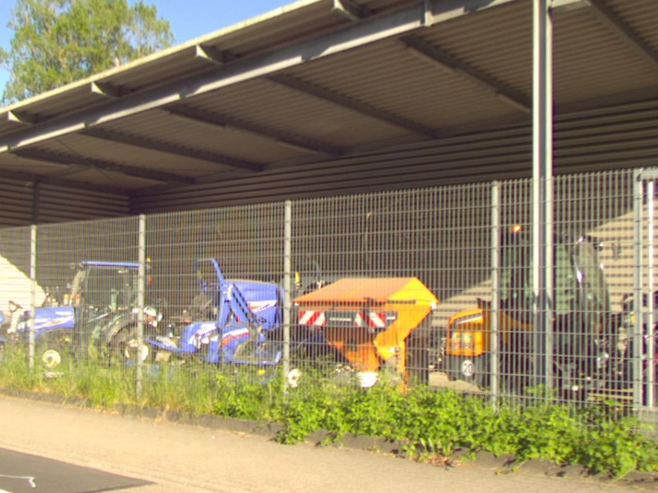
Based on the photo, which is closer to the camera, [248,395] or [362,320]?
[248,395]

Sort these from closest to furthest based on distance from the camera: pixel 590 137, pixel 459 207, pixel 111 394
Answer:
pixel 111 394 < pixel 590 137 < pixel 459 207

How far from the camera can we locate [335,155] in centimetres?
2020

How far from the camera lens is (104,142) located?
18.3 m

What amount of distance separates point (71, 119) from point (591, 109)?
10.1 meters

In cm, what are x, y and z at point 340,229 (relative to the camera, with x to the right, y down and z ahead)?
(24, -39, 1998)

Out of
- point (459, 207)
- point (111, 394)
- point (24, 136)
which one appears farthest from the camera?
point (459, 207)

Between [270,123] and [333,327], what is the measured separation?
24.3ft

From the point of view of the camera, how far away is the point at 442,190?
18585 millimetres

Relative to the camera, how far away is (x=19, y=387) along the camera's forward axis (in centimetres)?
1151

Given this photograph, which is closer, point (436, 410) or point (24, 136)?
point (436, 410)

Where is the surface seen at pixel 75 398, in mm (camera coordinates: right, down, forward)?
(-3498, 2043, 10794)

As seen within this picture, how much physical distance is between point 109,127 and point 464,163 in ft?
25.3

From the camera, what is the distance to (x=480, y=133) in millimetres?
18212

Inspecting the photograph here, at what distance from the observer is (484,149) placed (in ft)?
59.5

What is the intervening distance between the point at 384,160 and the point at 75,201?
29.7ft

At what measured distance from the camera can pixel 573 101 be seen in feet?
56.3

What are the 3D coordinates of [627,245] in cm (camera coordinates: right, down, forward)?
(259, 1, 765)

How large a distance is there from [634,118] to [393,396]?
33.2 feet

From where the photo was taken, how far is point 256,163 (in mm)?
21417

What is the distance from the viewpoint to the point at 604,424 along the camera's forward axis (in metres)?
7.95

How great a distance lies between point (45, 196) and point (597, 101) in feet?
45.4

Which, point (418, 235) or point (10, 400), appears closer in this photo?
point (10, 400)
